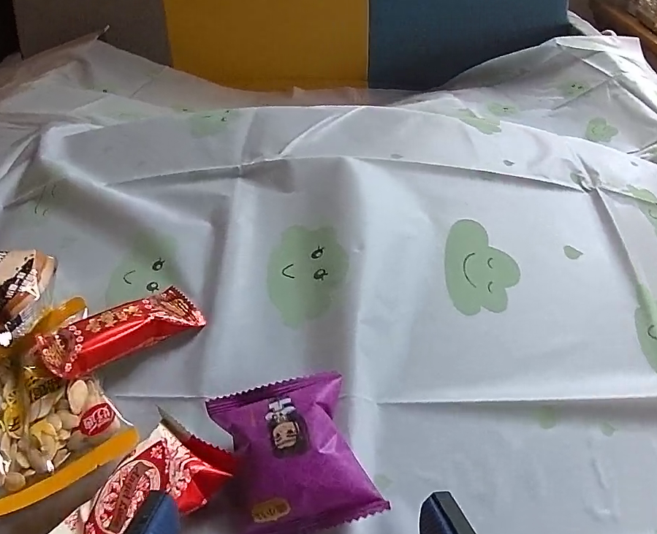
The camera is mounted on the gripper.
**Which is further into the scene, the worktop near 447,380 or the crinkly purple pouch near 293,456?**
The worktop.

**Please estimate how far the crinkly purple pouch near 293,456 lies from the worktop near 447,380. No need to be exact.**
85 mm.

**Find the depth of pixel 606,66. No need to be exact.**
560 mm.

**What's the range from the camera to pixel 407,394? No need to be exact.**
190 mm.

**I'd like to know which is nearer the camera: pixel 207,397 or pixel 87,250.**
Pixel 207,397.

